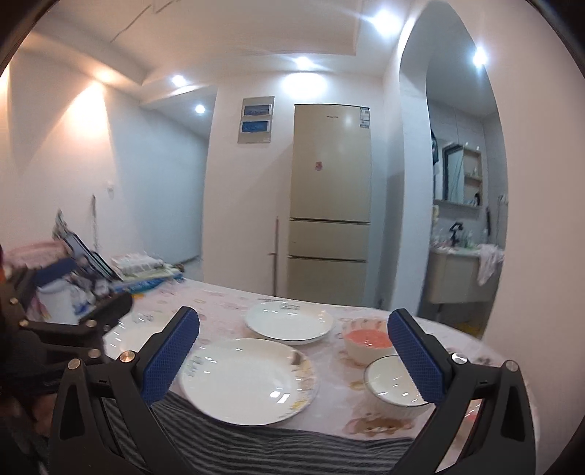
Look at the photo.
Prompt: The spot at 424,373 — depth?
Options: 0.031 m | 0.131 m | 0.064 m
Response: 0.064 m

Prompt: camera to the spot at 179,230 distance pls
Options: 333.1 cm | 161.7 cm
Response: 333.1 cm

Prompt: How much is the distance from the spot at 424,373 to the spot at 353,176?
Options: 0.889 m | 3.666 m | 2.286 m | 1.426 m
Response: 1.426 m

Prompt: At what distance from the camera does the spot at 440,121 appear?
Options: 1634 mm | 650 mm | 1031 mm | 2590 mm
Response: 1634 mm

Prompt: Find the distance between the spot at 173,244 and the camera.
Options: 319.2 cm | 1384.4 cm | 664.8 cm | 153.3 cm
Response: 319.2 cm

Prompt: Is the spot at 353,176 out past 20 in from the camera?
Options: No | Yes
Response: Yes

